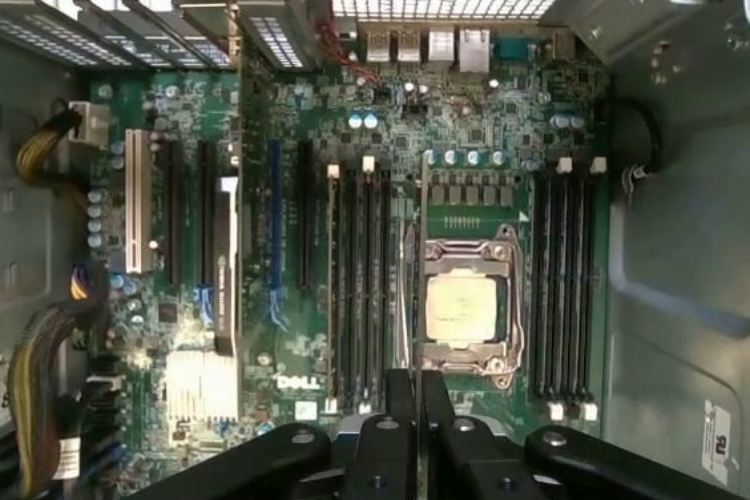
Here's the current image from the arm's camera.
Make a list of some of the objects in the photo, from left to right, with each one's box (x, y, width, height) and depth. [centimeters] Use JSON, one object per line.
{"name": "black yellow cable bundle", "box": [16, 98, 72, 108], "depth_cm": 25.6}
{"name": "green motherboard", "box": [89, 33, 519, 462], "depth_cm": 30.8}
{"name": "white expansion slot", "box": [125, 129, 28, 144], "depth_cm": 30.9}
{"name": "black RAM slot", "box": [162, 141, 23, 146], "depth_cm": 31.6}
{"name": "black RAM slot", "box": [198, 141, 19, 145], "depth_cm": 31.4}
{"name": "black RAM slot", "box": [297, 140, 18, 150], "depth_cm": 31.7}
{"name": "black RAM slot", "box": [327, 177, 19, 223], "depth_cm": 31.9}
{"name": "black RAM slot", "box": [340, 170, 22, 237], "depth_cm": 32.2}
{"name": "black RAM slot", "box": [360, 173, 18, 225], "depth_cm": 32.0}
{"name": "black RAM slot", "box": [375, 170, 17, 225], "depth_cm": 31.8}
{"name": "black RAM slot", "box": [529, 176, 20, 223], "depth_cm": 32.3}
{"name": "black RAM slot", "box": [544, 176, 18, 223], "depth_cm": 31.8}
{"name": "black RAM slot", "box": [576, 176, 18, 224], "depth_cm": 31.7}

